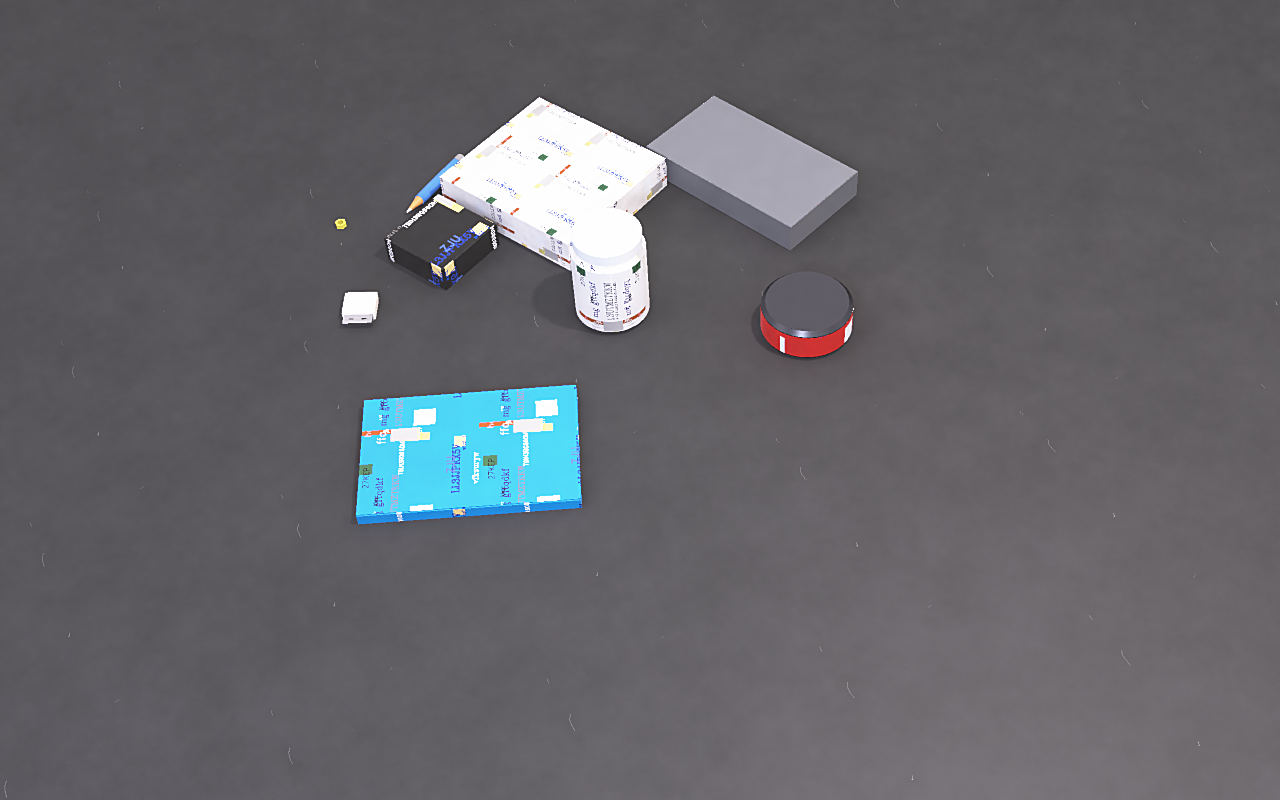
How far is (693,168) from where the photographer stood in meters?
1.667

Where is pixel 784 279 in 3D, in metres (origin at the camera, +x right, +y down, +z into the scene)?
(0.134, -0.112, 1.553)

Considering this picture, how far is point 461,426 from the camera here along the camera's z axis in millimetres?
1484

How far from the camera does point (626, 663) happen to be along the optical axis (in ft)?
4.355

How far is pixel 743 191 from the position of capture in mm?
1641

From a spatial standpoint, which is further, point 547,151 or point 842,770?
point 547,151

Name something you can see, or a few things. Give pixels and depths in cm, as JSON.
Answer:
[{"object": "book", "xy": [469, 455], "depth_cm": 146.2}, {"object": "marker", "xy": [432, 185], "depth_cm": 170.2}]

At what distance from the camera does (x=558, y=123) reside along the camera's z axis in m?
1.716

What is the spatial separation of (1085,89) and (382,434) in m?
0.837

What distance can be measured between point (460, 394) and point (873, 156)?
0.513 meters

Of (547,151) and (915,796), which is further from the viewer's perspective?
(547,151)

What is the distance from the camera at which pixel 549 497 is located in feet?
4.681

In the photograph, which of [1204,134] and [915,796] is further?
[1204,134]

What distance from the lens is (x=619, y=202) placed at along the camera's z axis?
1640 millimetres

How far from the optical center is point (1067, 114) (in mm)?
1743

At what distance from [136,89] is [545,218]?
0.543 m

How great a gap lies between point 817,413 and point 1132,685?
36.3 cm

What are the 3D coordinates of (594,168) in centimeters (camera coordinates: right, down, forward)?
(-4.5, -23.1, 166.7)
